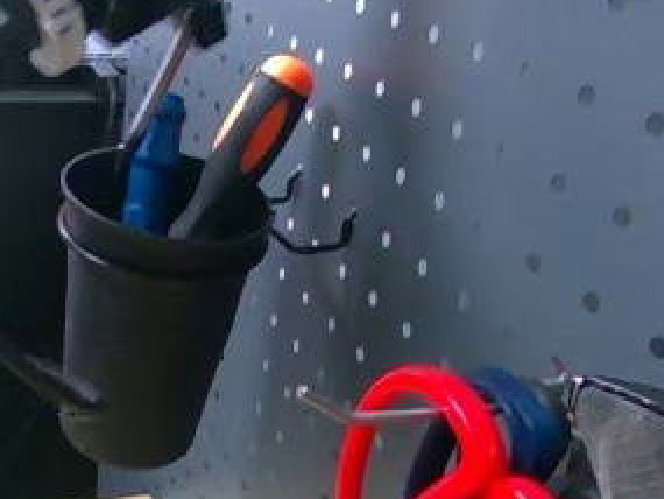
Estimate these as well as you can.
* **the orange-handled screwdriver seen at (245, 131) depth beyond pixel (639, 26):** 11.3cm
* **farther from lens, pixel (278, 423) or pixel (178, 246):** pixel (278, 423)
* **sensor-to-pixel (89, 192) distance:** 36.2cm
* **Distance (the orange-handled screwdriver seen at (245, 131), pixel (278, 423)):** 13.9cm
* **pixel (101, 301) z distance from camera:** 33.3cm
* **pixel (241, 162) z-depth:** 35.0cm
